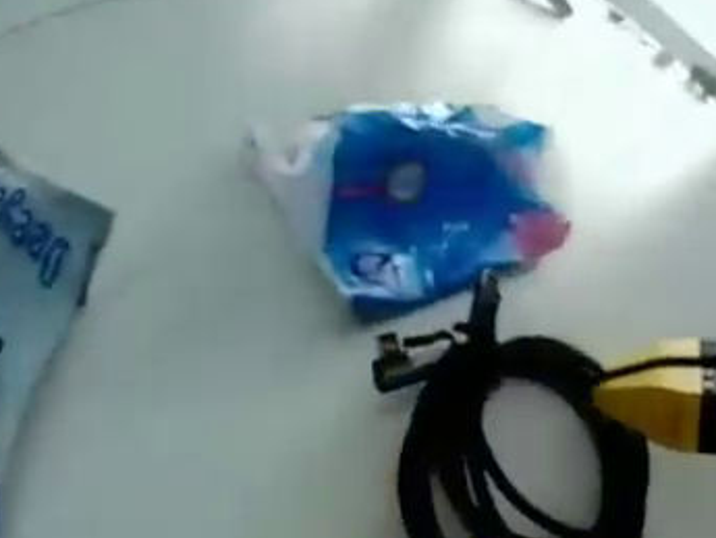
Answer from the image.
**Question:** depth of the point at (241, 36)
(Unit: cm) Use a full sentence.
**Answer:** The distance between the lens and the point at (241, 36) is 24.6 cm.

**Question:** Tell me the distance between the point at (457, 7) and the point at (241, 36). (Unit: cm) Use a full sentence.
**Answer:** The distance from the point at (457, 7) to the point at (241, 36) is 27.2 cm.

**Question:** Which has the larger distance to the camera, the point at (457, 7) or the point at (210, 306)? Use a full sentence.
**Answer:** Between the point at (457, 7) and the point at (210, 306), the greater distance from the camera belongs to the point at (457, 7).

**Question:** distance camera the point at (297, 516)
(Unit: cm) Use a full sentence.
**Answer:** Relative to the camera, the point at (297, 516) sits at a depth of 11.0 cm.

